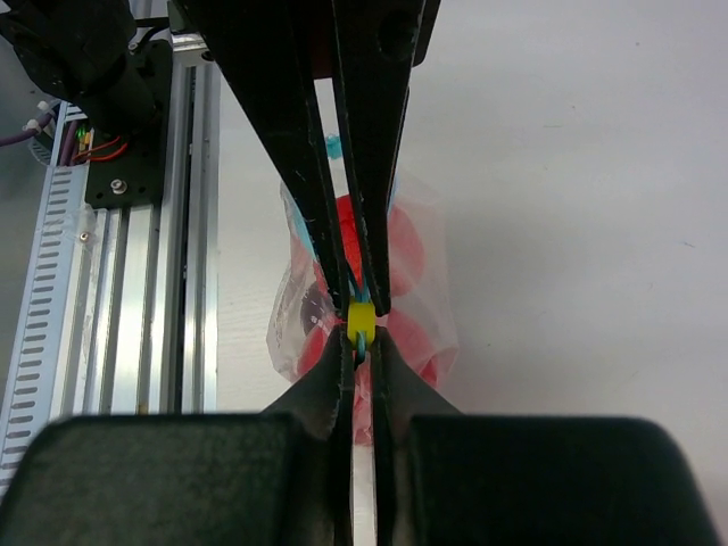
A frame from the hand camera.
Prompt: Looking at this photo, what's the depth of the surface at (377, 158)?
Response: 10 cm

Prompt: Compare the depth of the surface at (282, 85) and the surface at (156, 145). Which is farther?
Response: The surface at (156, 145)

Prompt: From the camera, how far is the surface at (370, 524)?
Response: 30 cm

